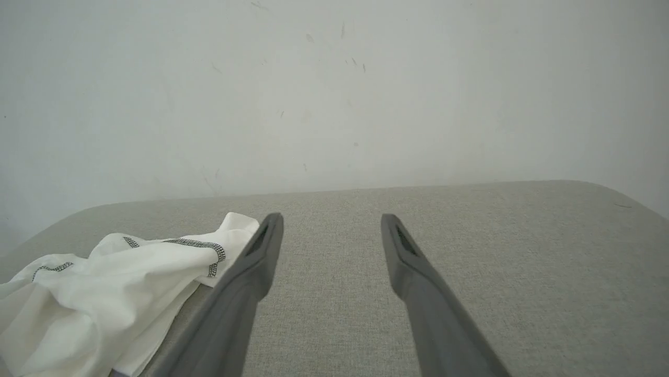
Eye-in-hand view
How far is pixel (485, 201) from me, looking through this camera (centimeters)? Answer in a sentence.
The camera is separated from pixel (485, 201) by 40.0 centimeters.
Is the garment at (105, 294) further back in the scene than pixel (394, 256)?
Yes
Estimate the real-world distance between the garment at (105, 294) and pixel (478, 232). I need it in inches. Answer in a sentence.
The estimated distance from pixel (478, 232) to the garment at (105, 294) is 15.7 inches.
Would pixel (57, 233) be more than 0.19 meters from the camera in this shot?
Yes
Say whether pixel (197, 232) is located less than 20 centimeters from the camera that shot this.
No
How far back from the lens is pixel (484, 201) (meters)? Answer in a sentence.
In camera coordinates, pixel (484, 201) has a depth of 0.400 meters.
